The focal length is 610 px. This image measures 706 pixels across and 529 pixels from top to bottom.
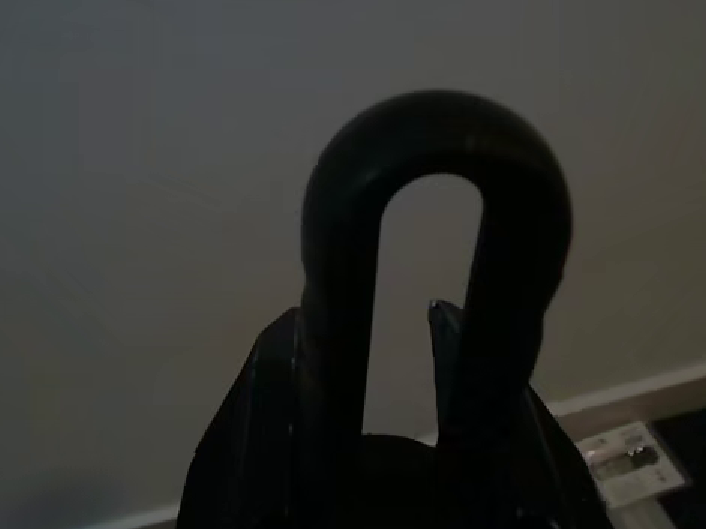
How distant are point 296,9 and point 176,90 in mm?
99

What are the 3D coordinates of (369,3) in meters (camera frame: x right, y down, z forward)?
(0.011, -0.178, 0.408)

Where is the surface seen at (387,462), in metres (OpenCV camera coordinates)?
(0.004, 0.025, 0.079)

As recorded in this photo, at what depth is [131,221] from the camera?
465mm

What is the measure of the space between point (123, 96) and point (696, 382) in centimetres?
80.9

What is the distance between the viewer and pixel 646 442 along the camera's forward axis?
0.845 m

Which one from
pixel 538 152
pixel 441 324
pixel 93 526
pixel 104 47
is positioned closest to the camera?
pixel 538 152

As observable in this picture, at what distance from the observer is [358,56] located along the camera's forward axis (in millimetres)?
430

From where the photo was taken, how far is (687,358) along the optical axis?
822 millimetres

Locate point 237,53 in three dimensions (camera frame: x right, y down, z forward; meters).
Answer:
(-0.079, -0.144, 0.405)

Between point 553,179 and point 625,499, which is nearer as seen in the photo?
point 553,179

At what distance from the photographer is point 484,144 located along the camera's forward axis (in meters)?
0.063

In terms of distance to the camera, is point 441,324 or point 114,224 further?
point 114,224

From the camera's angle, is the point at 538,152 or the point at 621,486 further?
the point at 621,486

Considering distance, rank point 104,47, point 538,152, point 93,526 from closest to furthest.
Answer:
point 538,152
point 104,47
point 93,526

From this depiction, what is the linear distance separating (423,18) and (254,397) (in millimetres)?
404

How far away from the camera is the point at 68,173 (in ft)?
1.403

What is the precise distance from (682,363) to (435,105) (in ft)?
2.898

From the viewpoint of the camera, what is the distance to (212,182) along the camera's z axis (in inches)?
18.17

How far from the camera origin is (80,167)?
0.426 meters

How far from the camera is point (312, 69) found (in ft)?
1.396

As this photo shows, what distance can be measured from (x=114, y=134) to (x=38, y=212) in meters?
0.088

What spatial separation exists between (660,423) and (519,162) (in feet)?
3.062
